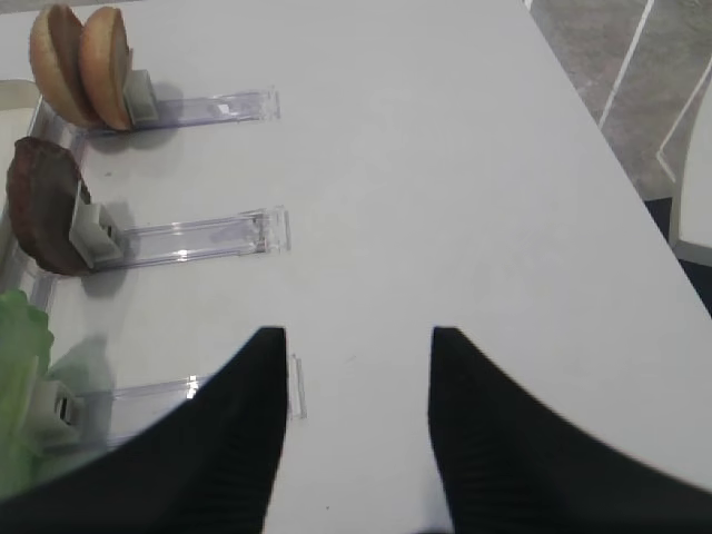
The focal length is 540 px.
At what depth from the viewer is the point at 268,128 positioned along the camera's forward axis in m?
0.46

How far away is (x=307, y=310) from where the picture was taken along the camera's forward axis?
0.35m

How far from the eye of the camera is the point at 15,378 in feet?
0.87

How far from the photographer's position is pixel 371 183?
1.399 feet

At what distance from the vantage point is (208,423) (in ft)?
0.25

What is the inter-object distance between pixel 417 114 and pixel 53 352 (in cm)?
33.1

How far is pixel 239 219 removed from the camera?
39.9 centimetres

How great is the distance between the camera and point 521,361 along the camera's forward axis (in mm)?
341

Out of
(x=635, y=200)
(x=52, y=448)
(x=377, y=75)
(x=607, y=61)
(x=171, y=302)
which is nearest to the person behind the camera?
(x=52, y=448)

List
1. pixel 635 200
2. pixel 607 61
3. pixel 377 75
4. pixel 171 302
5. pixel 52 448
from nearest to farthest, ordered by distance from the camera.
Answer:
pixel 52 448 < pixel 171 302 < pixel 635 200 < pixel 377 75 < pixel 607 61

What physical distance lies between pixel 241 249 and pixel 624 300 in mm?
264

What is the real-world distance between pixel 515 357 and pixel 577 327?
0.05m

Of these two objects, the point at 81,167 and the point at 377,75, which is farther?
the point at 377,75

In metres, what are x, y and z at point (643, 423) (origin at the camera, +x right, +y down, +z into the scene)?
(0.167, 0.101, 0.321)

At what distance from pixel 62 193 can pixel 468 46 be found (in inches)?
15.32

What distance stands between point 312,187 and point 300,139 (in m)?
0.06

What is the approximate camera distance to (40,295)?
0.36 meters

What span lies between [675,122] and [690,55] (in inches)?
14.56

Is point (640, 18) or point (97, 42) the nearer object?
point (97, 42)

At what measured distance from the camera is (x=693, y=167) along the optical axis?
48.3 centimetres

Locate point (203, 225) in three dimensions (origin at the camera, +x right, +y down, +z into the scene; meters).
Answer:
(-0.113, -0.018, 0.395)

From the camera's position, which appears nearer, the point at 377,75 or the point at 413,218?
the point at 413,218

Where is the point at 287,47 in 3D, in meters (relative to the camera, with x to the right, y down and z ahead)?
(-0.070, -0.198, 0.533)
